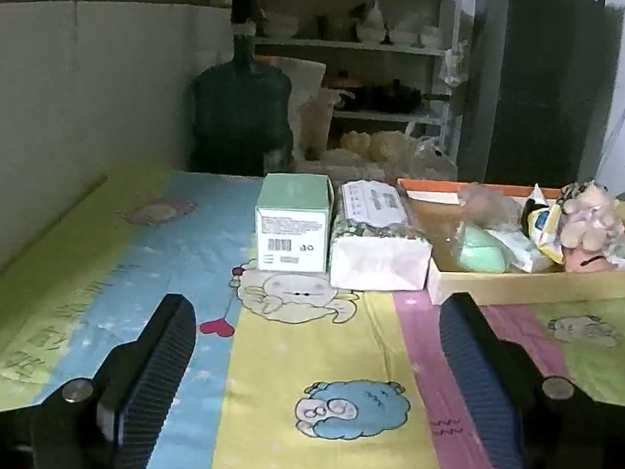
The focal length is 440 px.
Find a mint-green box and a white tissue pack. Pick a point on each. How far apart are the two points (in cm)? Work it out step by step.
Mint-green box: at (293, 222), depth ≈ 38.9 cm
White tissue pack: at (379, 239), depth ≈ 36.7 cm
Difference in the image plane ≈ 7.4 cm
Depth difference = 38.9 - 36.7 = 2.2 cm
Total distance = sqrt(difference in the image plane^2 + depth difference^2) = sqrt(7.4^2 + 2.2^2) = 7.7 cm
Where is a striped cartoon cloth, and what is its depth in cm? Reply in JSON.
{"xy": [326, 459], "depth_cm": 22.0}
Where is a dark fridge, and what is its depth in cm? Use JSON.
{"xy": [538, 68], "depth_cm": 190.5}
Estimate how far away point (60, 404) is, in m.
0.07
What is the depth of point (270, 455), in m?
0.22
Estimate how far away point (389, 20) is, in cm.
220.8
